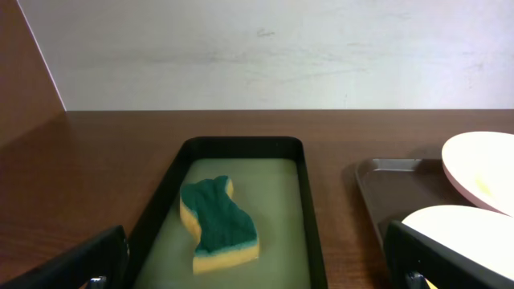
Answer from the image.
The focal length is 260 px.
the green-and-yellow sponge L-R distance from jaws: Left 0.038 m
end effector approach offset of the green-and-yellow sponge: 0.137 m
